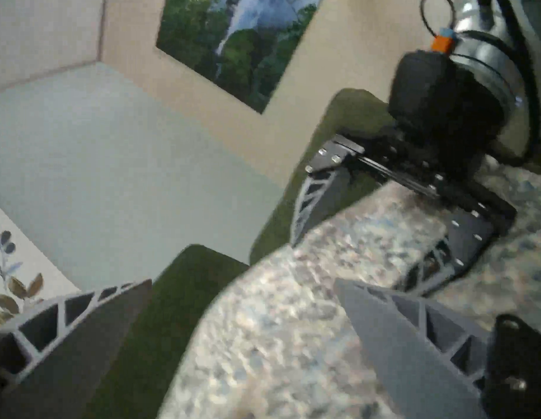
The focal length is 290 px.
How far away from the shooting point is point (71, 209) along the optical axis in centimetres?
108.2

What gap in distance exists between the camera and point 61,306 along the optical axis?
0.070 meters

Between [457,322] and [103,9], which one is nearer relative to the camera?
[457,322]

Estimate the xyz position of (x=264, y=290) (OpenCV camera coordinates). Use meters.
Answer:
(-0.003, 0.060, 0.210)

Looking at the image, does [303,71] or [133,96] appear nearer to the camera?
[303,71]

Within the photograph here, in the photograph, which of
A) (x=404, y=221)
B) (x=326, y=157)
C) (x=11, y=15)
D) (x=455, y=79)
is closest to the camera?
(x=455, y=79)

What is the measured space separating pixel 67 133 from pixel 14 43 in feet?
2.112

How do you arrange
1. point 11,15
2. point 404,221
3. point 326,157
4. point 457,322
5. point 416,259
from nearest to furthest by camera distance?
point 457,322
point 416,259
point 404,221
point 326,157
point 11,15

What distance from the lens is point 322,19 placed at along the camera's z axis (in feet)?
4.012

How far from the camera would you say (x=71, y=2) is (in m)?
1.352

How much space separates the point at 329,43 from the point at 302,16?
0.572 ft

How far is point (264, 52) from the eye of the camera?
1.408 m

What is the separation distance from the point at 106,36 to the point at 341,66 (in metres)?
1.581

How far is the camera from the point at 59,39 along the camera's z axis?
4.757ft

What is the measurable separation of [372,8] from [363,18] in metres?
0.055

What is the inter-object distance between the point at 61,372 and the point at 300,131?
160.0 cm

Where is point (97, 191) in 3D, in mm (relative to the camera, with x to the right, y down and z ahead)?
(-775, -80, 1194)

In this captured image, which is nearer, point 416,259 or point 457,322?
point 457,322

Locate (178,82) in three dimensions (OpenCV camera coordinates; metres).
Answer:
(-0.559, -0.795, 1.688)

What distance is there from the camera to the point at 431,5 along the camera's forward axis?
1.018m

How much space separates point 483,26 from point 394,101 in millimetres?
114

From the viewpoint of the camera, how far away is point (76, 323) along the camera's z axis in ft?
0.217

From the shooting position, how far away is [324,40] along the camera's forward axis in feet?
4.176
